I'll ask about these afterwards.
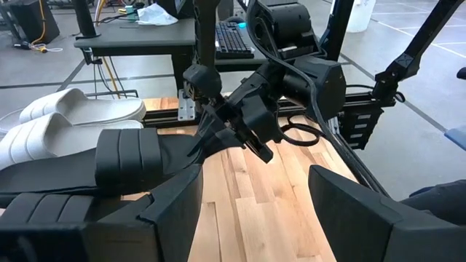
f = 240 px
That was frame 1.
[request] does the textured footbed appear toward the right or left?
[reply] left
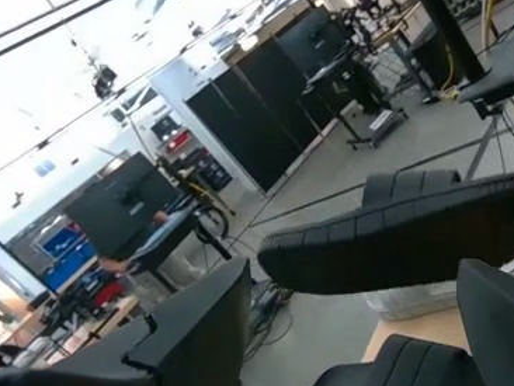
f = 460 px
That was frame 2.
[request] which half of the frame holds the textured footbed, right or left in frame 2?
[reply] right
